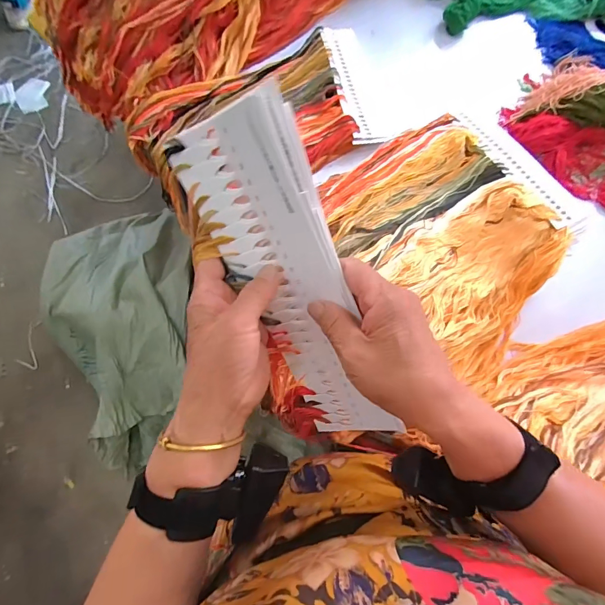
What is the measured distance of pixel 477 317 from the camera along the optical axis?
557 mm

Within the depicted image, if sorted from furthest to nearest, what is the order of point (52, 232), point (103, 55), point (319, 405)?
1. point (52, 232)
2. point (103, 55)
3. point (319, 405)

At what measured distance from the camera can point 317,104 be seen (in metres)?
0.75

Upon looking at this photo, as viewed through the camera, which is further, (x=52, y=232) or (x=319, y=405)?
(x=52, y=232)

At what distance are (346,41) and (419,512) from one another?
2.830 ft

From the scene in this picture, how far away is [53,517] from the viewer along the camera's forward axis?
1166 millimetres

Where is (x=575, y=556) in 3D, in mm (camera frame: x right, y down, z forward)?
(177, 165, 235)

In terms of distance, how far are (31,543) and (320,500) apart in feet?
4.33

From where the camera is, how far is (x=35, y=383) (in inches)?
49.46

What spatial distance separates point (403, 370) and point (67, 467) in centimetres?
139.8

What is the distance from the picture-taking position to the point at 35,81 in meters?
1.60

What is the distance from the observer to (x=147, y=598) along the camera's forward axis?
0.23 m

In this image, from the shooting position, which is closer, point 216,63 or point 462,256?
point 462,256

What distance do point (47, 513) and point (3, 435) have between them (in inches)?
11.14

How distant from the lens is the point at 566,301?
73.1cm

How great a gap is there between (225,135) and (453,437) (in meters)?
0.23

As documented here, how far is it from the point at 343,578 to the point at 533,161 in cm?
64.3

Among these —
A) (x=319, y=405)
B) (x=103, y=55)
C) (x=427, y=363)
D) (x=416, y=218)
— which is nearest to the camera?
(x=427, y=363)

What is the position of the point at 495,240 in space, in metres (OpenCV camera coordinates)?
(0.293, -0.092, 0.567)

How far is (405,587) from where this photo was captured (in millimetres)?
177

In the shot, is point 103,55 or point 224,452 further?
point 103,55

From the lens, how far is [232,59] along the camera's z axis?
0.77 metres

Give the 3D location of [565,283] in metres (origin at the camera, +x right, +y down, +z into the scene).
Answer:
(0.518, -0.036, 0.733)
